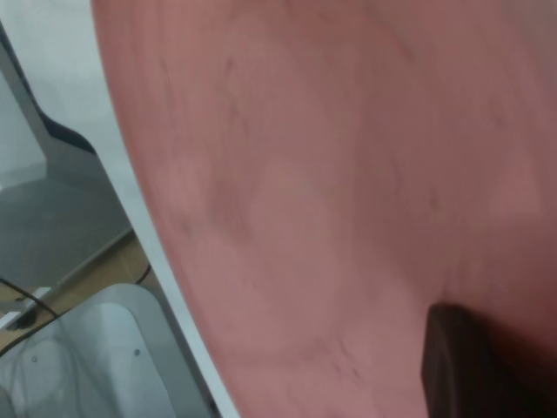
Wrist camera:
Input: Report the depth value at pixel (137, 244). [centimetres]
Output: 133.6 centimetres.
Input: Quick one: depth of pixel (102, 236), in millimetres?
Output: 1252 millimetres.
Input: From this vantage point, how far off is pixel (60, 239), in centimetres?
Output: 114.3 centimetres.
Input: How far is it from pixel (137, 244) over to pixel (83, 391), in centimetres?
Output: 67.4 centimetres.
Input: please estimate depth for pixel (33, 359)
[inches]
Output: 28.4 inches.
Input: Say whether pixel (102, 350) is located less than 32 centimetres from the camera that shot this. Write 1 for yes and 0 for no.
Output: 0
